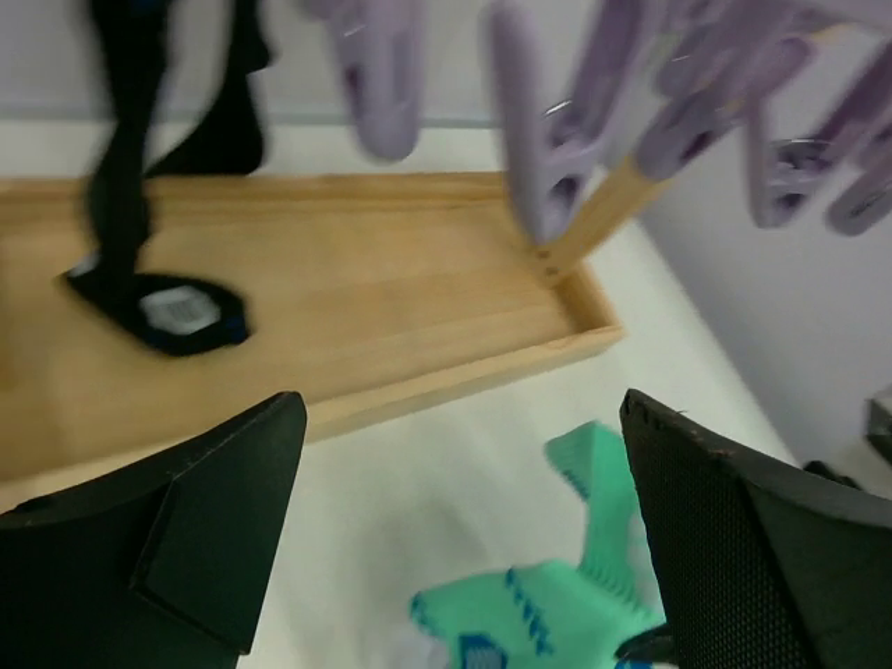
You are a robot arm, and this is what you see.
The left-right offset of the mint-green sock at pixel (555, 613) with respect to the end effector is 49 mm right.
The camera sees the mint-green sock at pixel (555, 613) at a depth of 264 mm.
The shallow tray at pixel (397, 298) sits 405 mm from the gripper's fingertips.
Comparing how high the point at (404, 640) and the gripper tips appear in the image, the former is lower.
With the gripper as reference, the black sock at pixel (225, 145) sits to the left.
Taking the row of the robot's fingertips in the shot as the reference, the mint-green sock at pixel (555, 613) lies below it.
